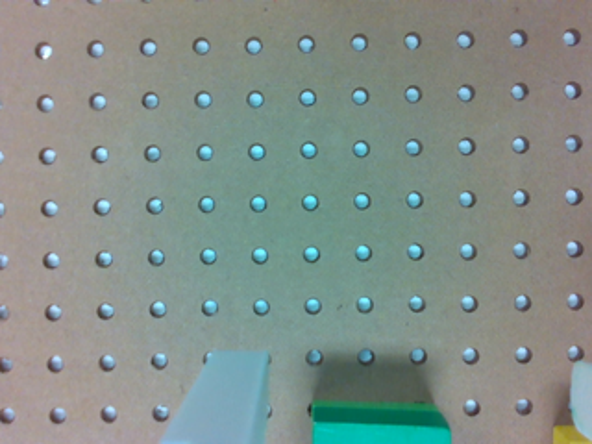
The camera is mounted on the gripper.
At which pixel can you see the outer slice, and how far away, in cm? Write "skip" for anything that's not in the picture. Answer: skip
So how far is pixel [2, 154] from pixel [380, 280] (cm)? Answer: 19.1
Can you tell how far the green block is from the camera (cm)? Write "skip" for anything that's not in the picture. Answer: 24.9
